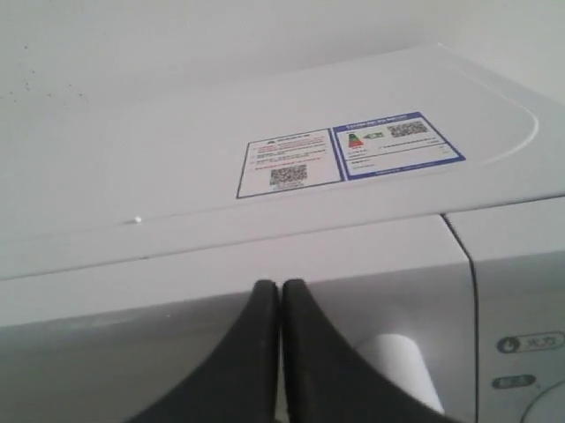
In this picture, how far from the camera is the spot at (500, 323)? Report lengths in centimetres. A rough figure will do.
~12 centimetres
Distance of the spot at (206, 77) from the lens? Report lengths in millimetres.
~406 millimetres
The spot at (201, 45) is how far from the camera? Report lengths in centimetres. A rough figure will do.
~39 centimetres
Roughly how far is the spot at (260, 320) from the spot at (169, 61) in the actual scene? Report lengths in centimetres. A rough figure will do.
~36 centimetres
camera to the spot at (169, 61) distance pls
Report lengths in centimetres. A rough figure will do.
~40 centimetres
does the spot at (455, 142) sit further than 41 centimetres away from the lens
No
